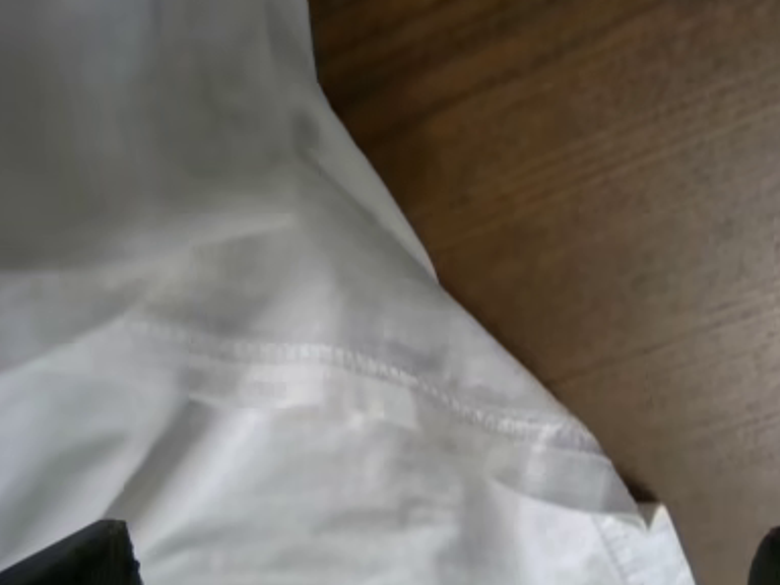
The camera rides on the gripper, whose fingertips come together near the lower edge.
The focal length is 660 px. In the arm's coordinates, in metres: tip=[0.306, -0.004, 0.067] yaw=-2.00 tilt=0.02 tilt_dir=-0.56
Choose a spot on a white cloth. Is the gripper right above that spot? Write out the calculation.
White cloth: at (216, 378)
Spot straight below the gripper: (443, 334)
Gap right in the picture ≈ -0.059 m
Gap up in the picture ≈ -0.013 m
Picture right, in the arm's axes = (cos(yaw), sin(yaw)) = (cos(-2.00), sin(-2.00)) = (-0.416, -0.909)
Picture up, in the arm's axes = (-sin(yaw), cos(yaw)) = (0.909, -0.416)
Move = gap right * picture right + gap up * picture up = -0.059 * (-0.416, -0.909) + (-0.013) * (0.909, -0.416) = (0.013, 0.059) m
Goal = tip + move = (0.306, -0.004) + (0.013, 0.059) = (0.319, 0.055) m
Distance to move = sqrt(0.013^2 + 0.059^2) = 0.060 m
Lined up (within 0.02 m)? 0.060 >= 0.02, so no
